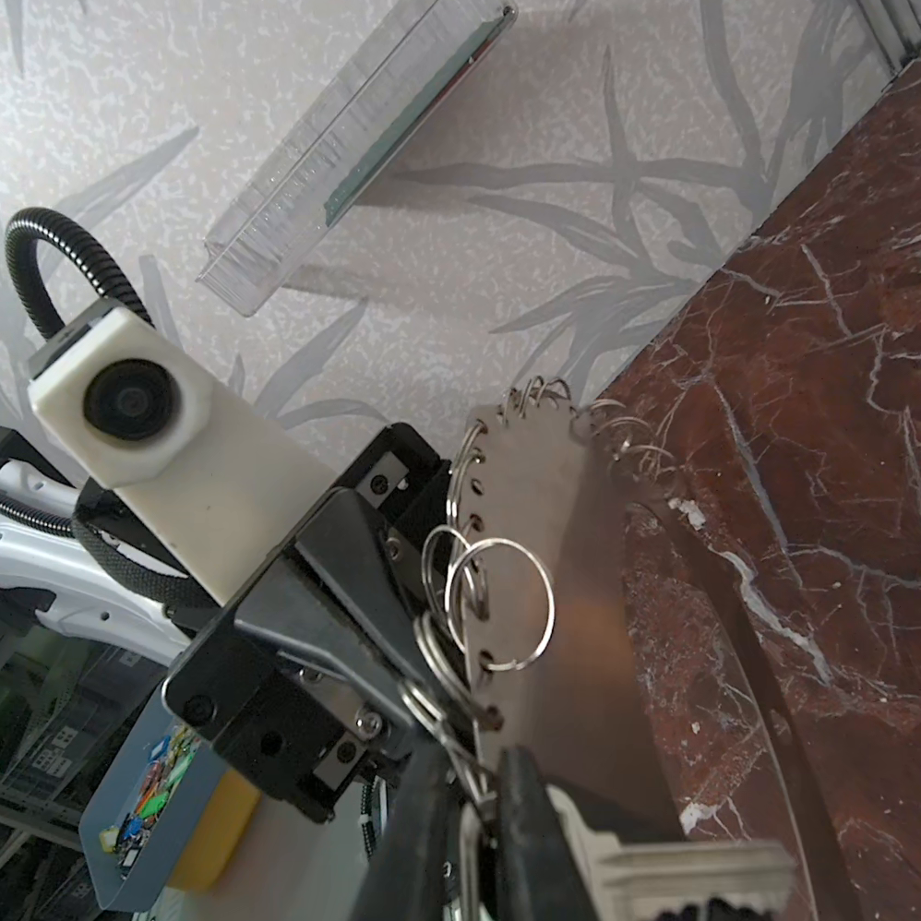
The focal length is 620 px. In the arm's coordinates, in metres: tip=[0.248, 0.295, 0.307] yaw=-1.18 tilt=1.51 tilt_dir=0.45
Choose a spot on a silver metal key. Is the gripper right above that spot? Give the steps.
Silver metal key: pixel (682, 875)
Going straight down, the gripper lands at: (471, 783)
Error right in the picture ≈ 0.018 m
Error up in the picture ≈ -0.009 m
Picture right, in the arm's axes = (cos(yaw), sin(yaw)) = (cos(-1.18), sin(-1.18)) = (0.381, -0.925)
Picture up, in the arm's axes = (-sin(yaw), cos(yaw)) = (0.925, 0.381)
Move = error right * picture right + error up * picture up = 0.018 * (0.381, -0.925) + (-0.009) * (0.925, 0.381) = (-0.001, -0.020) m
Goal = tip + move = (0.248, 0.295) + (-0.001, -0.020) = (0.247, 0.275) m
Length of the move = sqrt((-0.001)^2 + (-0.020)^2) = 0.02002 m
Lined up (within 0.02 m)? 0.02002 >= 0.02, so no
